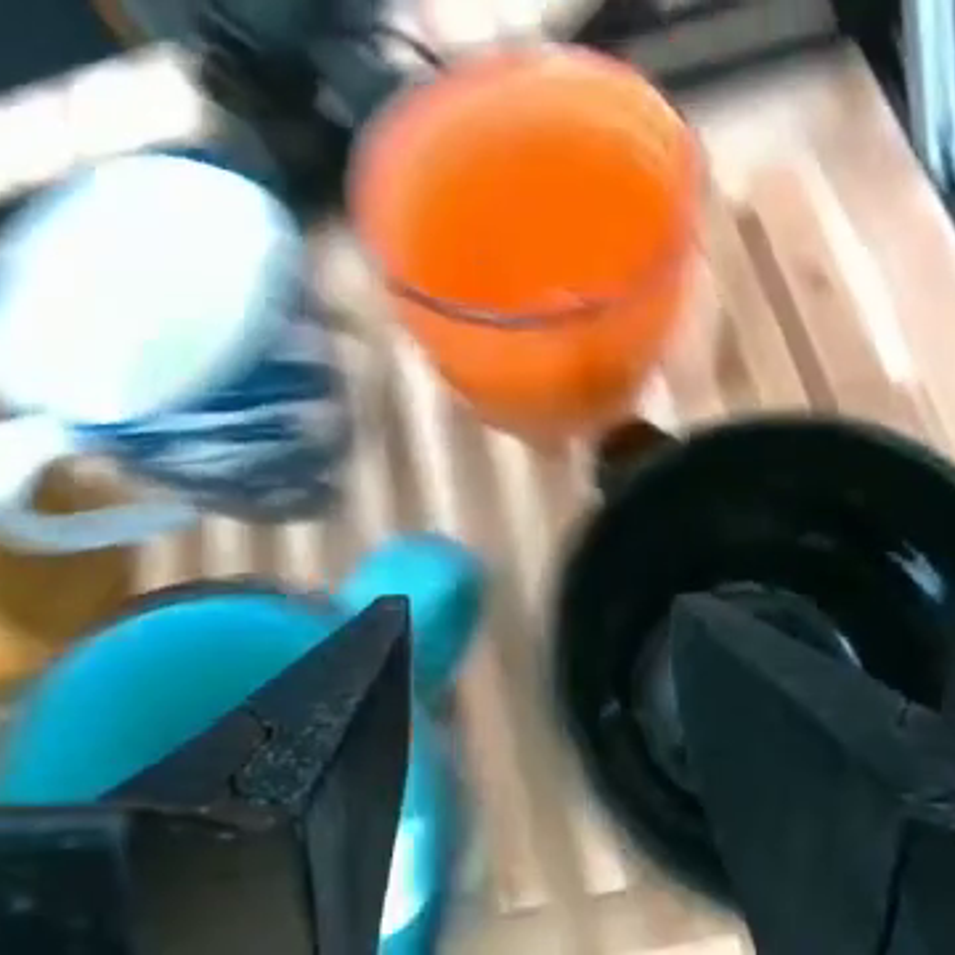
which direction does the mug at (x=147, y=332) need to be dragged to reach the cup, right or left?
right
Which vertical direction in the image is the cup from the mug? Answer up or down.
up
